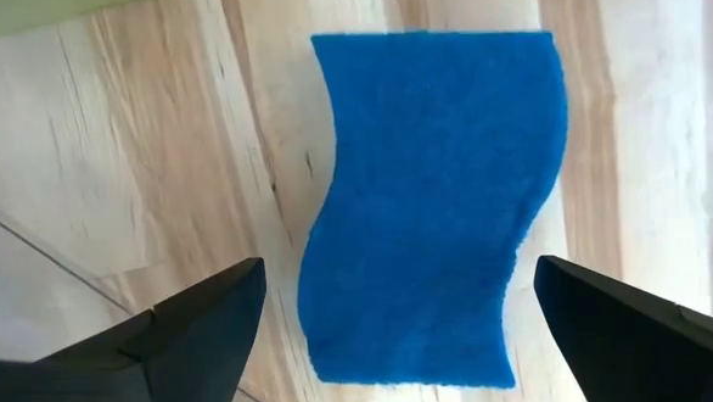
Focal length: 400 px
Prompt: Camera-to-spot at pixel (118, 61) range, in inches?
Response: around 4.2 inches

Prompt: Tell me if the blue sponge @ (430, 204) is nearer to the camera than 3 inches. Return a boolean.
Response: false

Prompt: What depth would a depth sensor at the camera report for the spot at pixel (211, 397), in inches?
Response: around 3.1 inches

